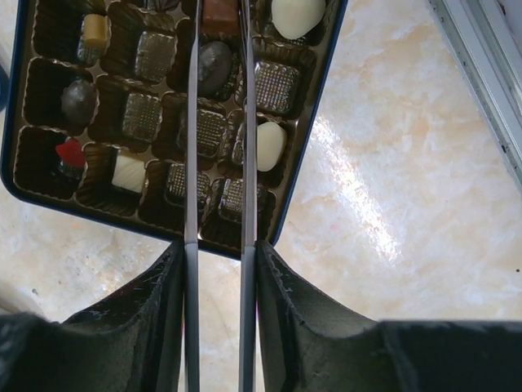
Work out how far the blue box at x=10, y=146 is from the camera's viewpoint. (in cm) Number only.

21.2

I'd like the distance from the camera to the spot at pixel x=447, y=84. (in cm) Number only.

25.7

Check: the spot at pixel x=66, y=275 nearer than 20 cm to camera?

Nope.

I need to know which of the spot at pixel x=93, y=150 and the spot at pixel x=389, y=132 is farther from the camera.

spot at pixel x=389, y=132

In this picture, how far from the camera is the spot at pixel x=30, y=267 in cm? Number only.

28.4

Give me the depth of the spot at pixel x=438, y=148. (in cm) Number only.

26.5

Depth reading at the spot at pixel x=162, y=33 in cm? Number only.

24.4

